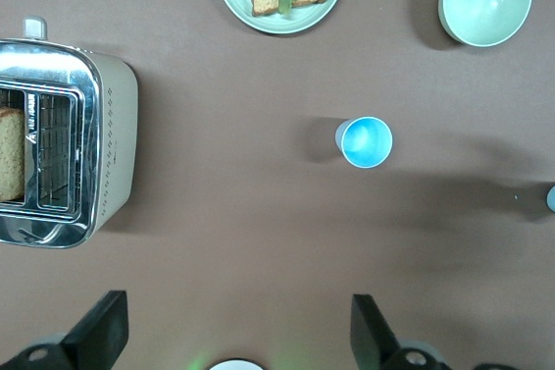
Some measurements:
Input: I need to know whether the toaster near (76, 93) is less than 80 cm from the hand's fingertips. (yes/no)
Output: yes
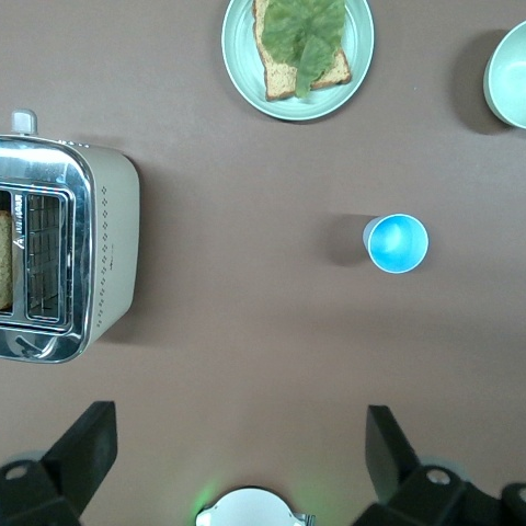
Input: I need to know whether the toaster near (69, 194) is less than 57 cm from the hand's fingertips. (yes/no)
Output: yes
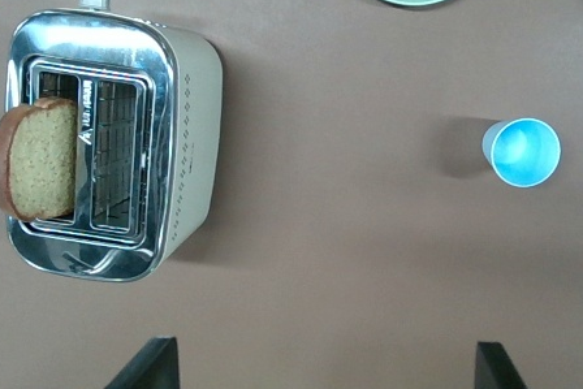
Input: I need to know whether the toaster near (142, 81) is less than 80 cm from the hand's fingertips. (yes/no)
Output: yes
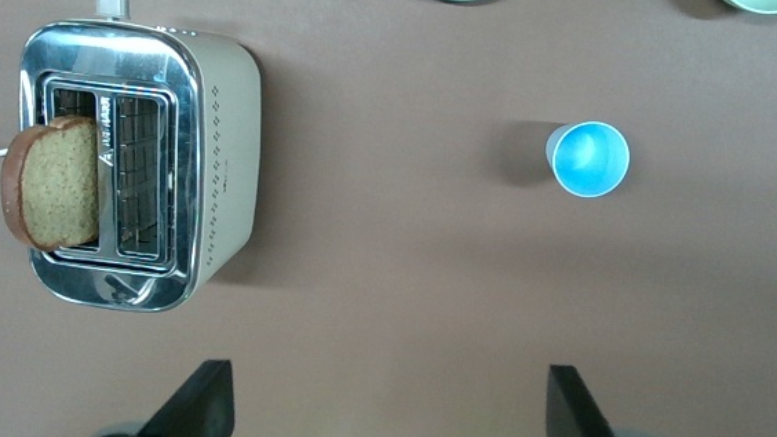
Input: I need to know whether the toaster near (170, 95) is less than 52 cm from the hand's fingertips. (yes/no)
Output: yes
